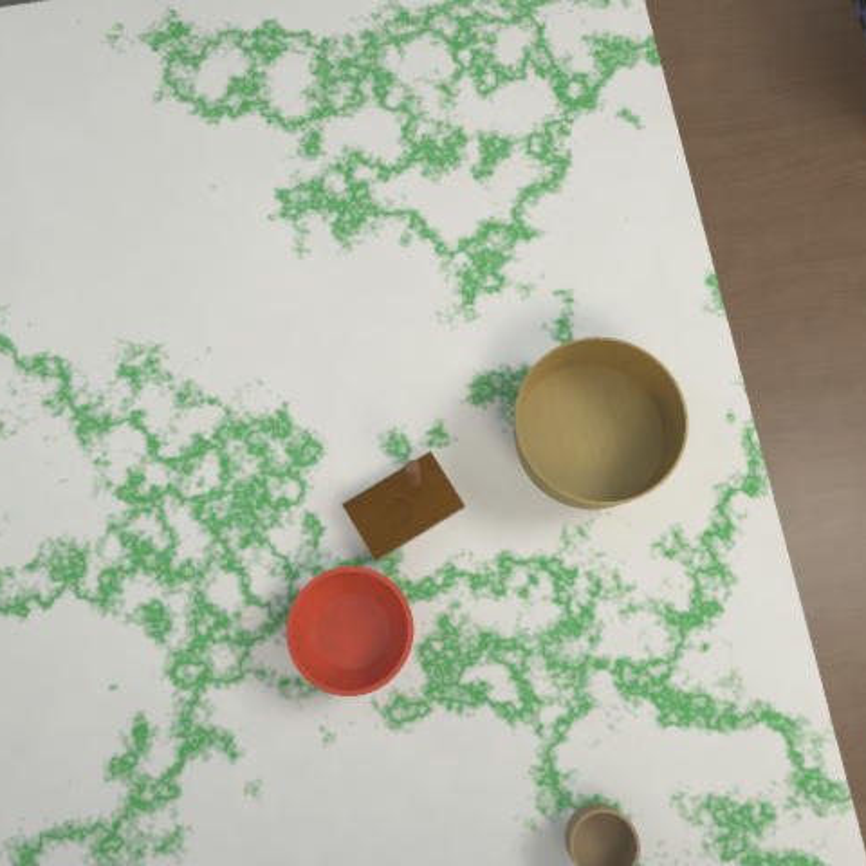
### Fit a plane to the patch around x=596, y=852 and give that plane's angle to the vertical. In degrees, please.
90

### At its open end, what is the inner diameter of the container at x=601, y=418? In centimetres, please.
11.0

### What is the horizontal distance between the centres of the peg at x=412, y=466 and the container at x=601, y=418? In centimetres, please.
12.8

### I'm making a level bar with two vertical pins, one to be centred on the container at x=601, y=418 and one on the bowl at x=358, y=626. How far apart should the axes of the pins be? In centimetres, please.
21.1

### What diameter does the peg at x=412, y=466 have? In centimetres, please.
0.8

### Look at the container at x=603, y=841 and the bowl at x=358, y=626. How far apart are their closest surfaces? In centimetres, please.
14.1

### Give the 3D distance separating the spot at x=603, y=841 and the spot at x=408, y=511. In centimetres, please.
24.3

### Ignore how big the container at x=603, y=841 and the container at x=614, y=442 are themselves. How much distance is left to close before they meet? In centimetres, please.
18.6

